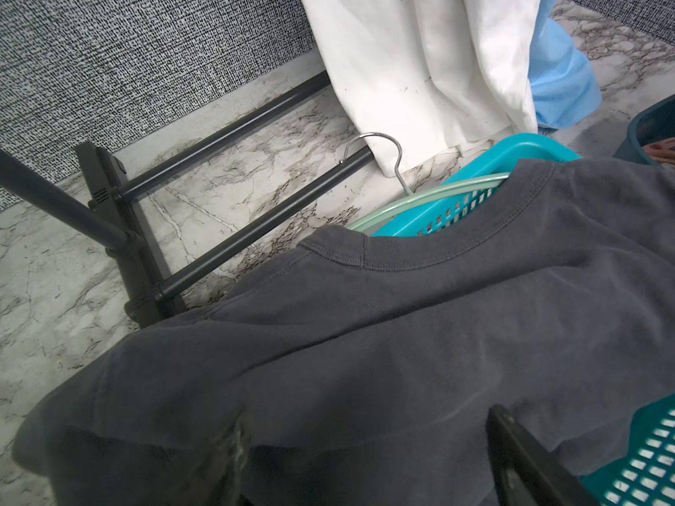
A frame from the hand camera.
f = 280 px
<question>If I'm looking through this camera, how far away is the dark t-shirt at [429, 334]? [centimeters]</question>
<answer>about 16.4 centimetres</answer>
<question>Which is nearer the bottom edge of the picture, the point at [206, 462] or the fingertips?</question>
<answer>the point at [206, 462]</answer>
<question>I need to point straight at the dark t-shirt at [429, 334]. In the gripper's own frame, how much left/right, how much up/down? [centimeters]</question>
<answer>4.0 centimetres to the right; 2.3 centimetres down</answer>
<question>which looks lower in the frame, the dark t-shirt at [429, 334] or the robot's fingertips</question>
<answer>the robot's fingertips</answer>
